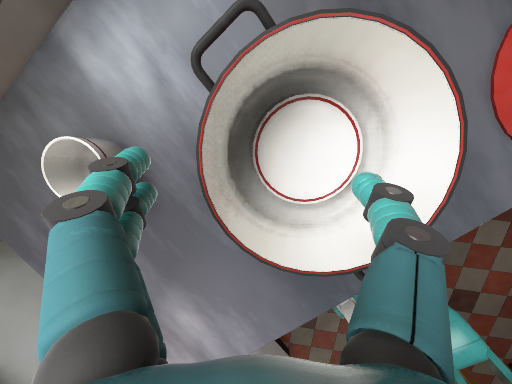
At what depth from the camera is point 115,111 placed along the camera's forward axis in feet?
0.960

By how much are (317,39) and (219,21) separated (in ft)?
0.272

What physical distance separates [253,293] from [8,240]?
0.442 m

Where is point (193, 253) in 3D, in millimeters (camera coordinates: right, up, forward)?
(-103, -101, 337)

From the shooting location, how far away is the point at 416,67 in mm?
162

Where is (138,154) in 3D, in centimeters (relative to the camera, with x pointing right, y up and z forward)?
(-6.4, 2.0, 11.2)

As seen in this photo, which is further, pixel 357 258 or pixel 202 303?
pixel 202 303

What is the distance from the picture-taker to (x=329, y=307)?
1.116 ft

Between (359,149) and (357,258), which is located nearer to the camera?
(357,258)

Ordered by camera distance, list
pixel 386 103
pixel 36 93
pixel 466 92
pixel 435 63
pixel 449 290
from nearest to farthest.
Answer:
pixel 435 63
pixel 386 103
pixel 466 92
pixel 36 93
pixel 449 290

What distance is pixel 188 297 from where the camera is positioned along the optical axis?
359 millimetres

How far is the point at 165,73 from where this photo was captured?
10.82 inches

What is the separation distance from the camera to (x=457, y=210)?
0.285 metres

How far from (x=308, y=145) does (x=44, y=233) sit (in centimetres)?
46.0

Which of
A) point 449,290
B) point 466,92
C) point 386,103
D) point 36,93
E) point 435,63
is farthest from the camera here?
point 449,290

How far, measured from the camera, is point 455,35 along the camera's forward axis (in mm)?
238

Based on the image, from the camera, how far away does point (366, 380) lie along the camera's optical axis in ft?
0.109

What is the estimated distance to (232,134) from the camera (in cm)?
27.8

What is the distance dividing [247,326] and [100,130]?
39.6 cm

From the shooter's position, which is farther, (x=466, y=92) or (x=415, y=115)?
(x=466, y=92)

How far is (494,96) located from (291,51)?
25.9 centimetres

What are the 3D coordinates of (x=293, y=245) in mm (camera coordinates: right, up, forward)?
(44, -62, 239)

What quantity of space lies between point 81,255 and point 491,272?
1750 millimetres
